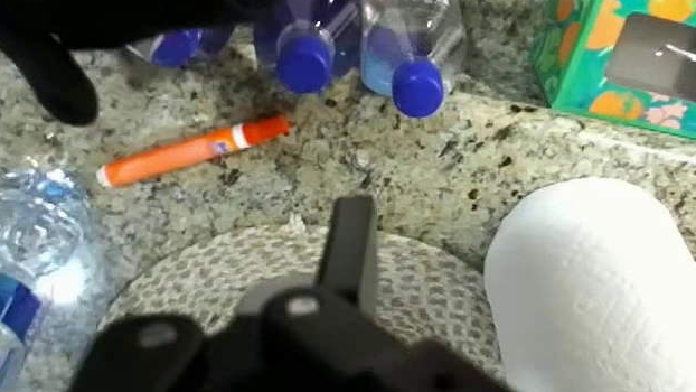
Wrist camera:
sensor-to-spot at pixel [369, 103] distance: 54.7 cm
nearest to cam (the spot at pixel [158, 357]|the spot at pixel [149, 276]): the spot at pixel [158, 357]
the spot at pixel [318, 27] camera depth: 48.6 cm
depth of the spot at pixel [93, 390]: 10.3 cm
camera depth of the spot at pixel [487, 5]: 62.7 cm
